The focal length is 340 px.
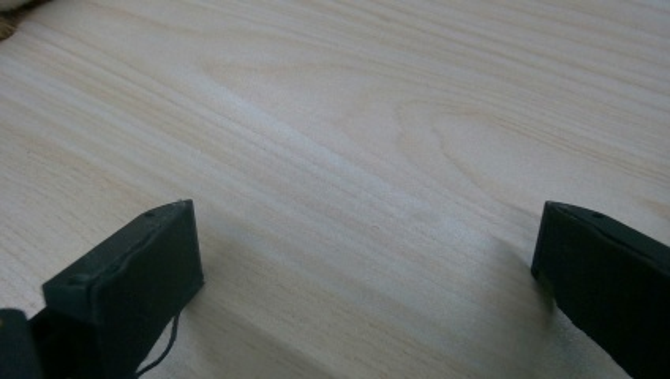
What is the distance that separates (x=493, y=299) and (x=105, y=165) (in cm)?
12.7

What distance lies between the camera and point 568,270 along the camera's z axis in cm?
7.5

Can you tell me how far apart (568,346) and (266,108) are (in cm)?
11.6

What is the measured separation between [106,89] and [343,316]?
11.9cm

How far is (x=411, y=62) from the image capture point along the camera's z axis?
133mm

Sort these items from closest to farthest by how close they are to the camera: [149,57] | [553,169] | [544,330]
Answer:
[544,330] < [553,169] < [149,57]

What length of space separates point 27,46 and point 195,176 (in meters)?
0.099

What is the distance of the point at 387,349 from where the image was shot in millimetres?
88

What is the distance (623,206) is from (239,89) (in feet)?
0.439

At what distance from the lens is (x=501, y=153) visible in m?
0.114

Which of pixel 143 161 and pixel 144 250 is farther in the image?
pixel 143 161

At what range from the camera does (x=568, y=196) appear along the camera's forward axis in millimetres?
107

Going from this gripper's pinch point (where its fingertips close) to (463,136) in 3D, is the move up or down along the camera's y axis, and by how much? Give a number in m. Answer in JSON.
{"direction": "up", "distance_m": 0.025}

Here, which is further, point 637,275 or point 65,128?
point 65,128

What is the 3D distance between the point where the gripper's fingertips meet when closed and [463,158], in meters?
0.038

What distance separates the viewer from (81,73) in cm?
13.1

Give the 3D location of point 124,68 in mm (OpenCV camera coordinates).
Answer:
(-82, -47, 132)

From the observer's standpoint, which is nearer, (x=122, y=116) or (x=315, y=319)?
(x=315, y=319)

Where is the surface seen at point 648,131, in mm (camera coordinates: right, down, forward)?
(109, -20, 118)

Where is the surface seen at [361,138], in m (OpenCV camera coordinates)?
(0.009, -0.017, 0.117)

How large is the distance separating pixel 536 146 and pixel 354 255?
0.073 metres

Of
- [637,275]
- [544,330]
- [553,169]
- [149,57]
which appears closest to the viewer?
[637,275]

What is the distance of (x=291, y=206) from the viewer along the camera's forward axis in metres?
0.106

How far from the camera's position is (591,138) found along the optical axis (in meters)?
0.117

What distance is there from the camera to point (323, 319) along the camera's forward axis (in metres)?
0.092

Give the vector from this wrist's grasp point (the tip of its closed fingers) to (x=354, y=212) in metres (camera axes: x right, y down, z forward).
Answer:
(-0.003, 0.001, -0.007)

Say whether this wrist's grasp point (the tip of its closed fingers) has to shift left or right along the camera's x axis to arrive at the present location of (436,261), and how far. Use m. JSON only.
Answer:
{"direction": "right", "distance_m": 0.021}
